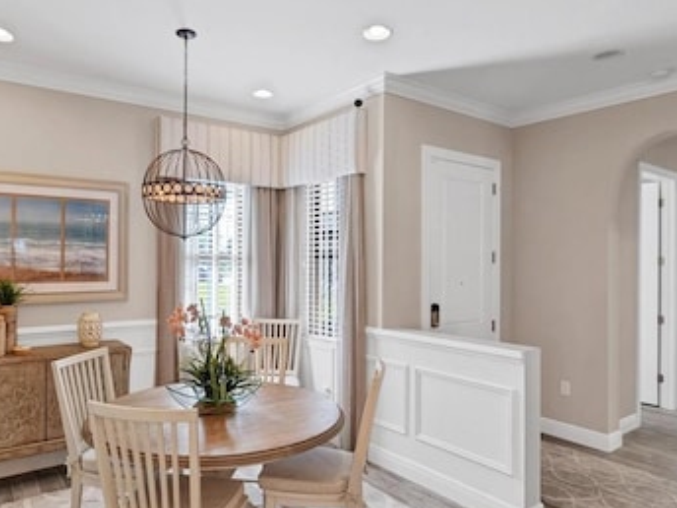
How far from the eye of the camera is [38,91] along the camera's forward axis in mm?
3611

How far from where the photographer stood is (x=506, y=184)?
489cm

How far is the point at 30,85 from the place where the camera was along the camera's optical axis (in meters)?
3.57

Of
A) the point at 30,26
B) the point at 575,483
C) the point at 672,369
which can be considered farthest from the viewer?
the point at 672,369

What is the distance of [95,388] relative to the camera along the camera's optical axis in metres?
2.90

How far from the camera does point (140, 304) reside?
13.3 feet

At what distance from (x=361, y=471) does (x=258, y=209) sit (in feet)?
9.07

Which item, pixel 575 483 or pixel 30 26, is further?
pixel 575 483

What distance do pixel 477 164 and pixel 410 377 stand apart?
1986mm

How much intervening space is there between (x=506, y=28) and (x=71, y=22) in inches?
98.9

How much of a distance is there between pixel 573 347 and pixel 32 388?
163 inches

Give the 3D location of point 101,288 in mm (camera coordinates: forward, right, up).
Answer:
(3837, -1815, -262)

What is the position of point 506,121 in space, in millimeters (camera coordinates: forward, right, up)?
(4868, 1520, 1217)

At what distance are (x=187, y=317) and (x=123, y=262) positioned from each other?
1464 millimetres

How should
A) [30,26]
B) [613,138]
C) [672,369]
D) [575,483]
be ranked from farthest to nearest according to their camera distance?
[672,369] → [613,138] → [575,483] → [30,26]

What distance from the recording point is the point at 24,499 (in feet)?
10.3

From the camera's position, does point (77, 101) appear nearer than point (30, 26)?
No

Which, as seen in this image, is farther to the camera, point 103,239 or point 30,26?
point 103,239

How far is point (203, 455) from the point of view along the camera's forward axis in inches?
78.6

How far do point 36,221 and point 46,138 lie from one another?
61cm

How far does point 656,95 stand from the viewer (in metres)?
4.07

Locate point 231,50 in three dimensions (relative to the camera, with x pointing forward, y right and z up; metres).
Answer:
(3.29, -0.70, 1.31)

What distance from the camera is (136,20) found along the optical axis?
112 inches
